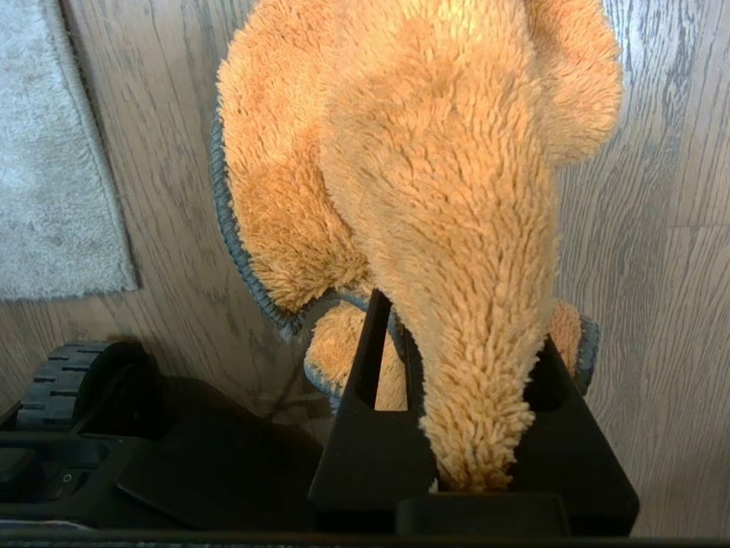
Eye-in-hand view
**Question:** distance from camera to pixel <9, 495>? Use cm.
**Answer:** 36.2 centimeters.

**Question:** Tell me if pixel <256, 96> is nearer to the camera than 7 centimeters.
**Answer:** Nope.

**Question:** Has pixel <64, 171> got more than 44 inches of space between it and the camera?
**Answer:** Nope.

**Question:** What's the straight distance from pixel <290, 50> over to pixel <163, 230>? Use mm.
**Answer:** 424 millimeters.

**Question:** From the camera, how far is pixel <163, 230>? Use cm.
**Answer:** 49.5 centimeters.

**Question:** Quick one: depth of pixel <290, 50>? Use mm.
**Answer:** 112 millimeters.

